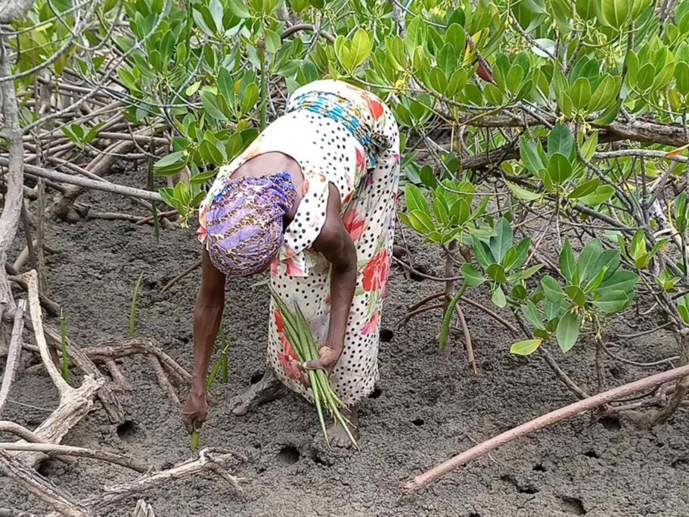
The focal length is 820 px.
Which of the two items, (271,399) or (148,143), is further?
(148,143)

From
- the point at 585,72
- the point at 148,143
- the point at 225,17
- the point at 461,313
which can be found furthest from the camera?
the point at 148,143

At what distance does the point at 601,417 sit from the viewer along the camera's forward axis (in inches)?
97.2

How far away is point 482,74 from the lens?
2.19m

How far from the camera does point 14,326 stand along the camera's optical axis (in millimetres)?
2346

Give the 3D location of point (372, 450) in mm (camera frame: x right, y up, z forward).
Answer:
(83, -566, 2415)

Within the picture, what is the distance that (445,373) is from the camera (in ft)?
8.95

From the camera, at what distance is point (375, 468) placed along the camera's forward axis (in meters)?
2.35

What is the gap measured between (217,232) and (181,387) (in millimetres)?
1118

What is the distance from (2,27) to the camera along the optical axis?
2468 mm

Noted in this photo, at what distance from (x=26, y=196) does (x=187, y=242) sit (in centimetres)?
74

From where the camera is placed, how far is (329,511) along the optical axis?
2.21 meters

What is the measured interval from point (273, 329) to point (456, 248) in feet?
2.71

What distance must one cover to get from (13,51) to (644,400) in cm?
233

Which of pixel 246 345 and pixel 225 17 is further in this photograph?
pixel 246 345

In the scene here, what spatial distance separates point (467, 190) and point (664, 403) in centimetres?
94

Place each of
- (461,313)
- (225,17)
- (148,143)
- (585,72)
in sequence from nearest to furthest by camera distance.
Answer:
1. (585,72)
2. (225,17)
3. (461,313)
4. (148,143)

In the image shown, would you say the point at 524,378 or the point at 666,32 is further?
the point at 524,378

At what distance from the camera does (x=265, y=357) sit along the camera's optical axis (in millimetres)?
2803

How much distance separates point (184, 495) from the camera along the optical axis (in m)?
2.22

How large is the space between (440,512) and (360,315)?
0.58m

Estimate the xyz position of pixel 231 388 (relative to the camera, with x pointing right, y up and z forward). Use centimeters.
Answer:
(-37, -42, 267)

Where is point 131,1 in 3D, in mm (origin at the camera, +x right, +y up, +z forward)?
(-662, 795, 2541)
